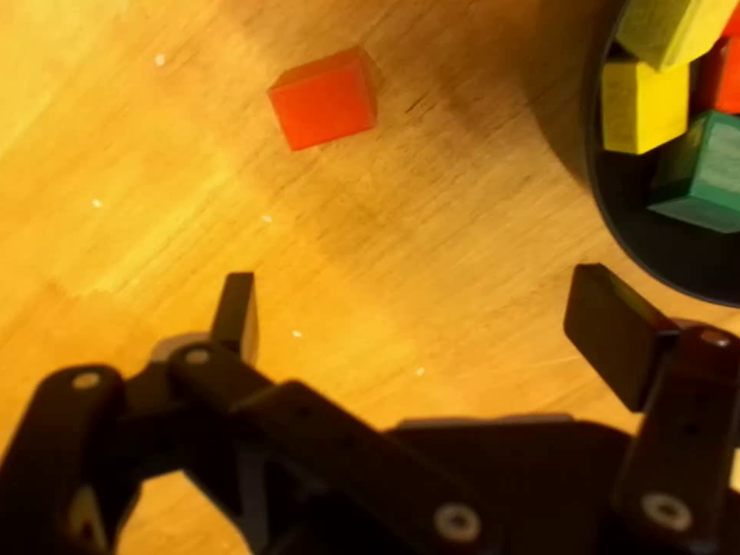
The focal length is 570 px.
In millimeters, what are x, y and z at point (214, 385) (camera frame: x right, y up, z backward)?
(-27, -19, -97)

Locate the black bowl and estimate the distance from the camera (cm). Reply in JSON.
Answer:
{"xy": [700, 282], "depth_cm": 22.9}

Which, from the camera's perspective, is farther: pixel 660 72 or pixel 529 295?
pixel 529 295

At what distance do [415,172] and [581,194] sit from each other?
7.7 cm

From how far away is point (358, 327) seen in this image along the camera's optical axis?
1.008 ft

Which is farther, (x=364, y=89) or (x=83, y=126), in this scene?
(x=83, y=126)

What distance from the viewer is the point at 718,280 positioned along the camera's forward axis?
23.2 cm

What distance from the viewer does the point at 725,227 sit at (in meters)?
0.244

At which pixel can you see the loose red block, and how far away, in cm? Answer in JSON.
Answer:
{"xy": [323, 104], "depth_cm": 22.3}

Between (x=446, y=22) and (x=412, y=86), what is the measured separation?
0.029 meters

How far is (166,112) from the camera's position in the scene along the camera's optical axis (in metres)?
0.262

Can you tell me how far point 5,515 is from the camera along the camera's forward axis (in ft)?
0.227

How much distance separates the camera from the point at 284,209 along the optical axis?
28.0cm

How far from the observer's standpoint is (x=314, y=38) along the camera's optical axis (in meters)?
0.244

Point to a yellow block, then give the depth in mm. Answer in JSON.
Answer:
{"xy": [645, 111], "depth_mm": 216}

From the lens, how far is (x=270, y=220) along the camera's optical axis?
28.3 centimetres

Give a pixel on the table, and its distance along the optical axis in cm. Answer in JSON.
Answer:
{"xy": [38, 254], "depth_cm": 30.0}

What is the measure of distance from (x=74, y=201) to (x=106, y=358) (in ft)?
0.320

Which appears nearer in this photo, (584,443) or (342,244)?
(584,443)

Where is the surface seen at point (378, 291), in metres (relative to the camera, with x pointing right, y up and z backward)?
(0.004, -0.007, -0.296)

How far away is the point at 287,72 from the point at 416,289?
0.403 ft
